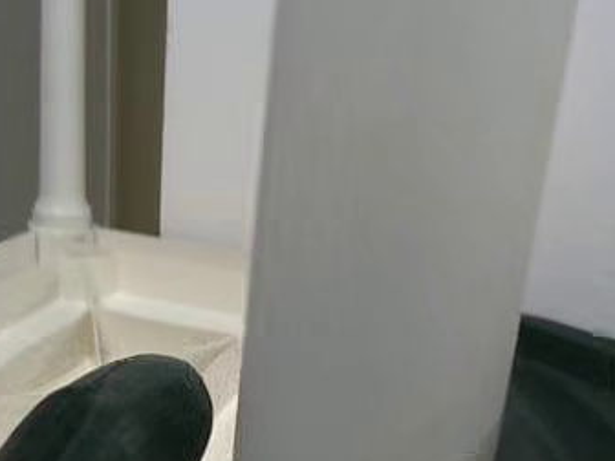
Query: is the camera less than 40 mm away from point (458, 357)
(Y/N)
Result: N.
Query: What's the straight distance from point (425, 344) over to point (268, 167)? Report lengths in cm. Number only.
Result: 2.8
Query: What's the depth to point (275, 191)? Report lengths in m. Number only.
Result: 0.089
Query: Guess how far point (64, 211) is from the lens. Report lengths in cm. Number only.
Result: 65.5
